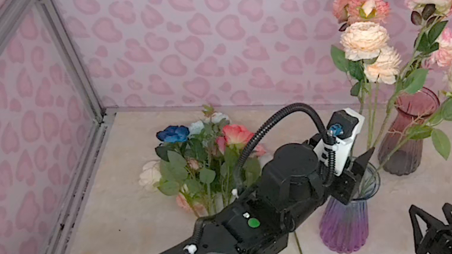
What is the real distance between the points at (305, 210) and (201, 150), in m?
0.532
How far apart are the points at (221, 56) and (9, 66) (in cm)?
46.6
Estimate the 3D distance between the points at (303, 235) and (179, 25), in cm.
57.8
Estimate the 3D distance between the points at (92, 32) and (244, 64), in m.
0.376
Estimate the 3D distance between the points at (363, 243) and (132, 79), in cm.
74.1
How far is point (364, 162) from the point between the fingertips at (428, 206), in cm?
16.9
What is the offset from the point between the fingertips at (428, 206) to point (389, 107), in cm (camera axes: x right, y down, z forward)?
-5.6, -16.8, 3.5
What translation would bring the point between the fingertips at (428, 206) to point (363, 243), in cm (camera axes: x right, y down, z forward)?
-7.3, 10.6, 20.6
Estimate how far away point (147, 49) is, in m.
1.125
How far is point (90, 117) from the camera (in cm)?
125.2
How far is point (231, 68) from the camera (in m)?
1.172
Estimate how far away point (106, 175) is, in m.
1.104
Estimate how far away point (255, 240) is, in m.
0.548
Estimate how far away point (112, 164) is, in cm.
113.0
